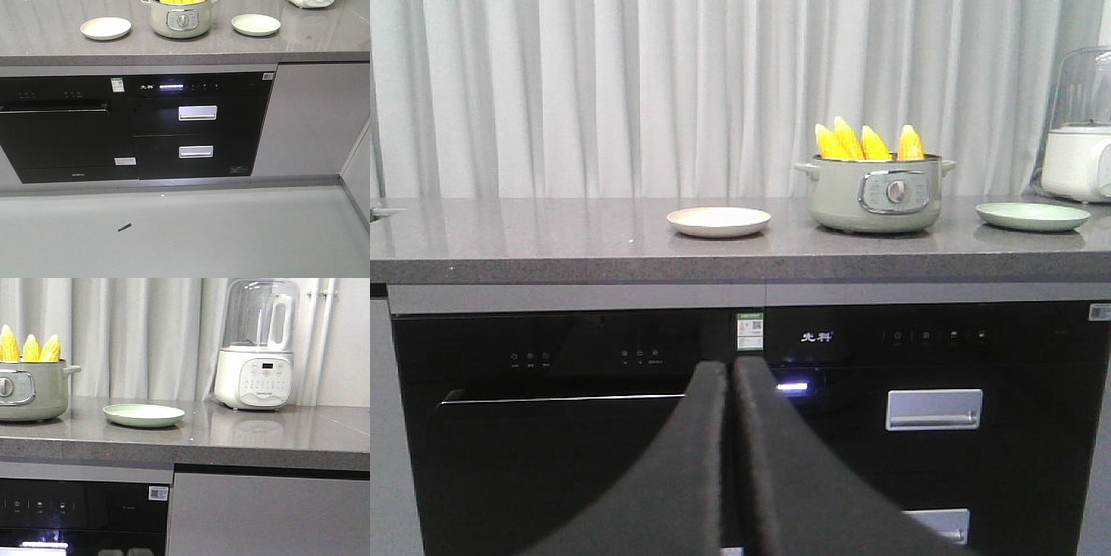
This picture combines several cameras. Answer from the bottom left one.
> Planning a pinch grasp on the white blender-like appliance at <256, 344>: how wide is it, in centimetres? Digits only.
21.8
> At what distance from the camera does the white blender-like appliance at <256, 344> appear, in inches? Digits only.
53.4
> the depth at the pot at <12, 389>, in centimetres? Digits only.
97.6
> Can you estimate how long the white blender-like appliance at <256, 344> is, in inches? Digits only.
14.5
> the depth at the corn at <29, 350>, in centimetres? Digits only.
114.2
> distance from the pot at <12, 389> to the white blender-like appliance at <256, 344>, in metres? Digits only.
0.753
